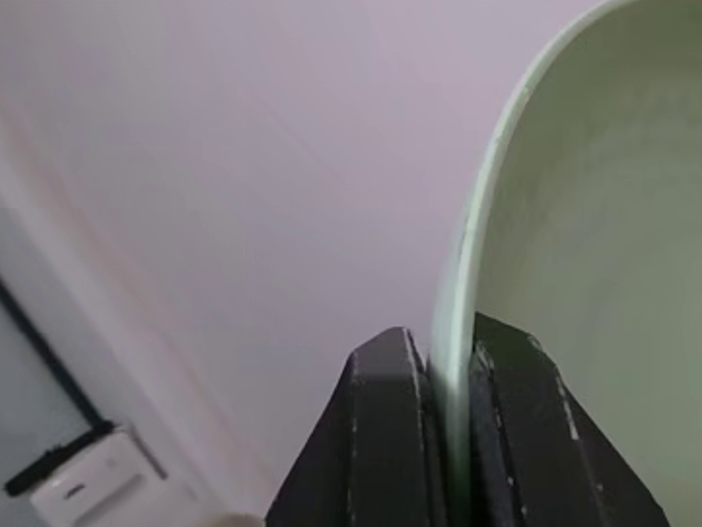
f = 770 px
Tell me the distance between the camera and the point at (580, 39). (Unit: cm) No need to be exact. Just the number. 12
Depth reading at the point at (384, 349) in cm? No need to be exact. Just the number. 8
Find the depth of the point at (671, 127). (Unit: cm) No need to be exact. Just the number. 15
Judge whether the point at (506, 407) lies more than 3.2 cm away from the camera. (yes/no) yes
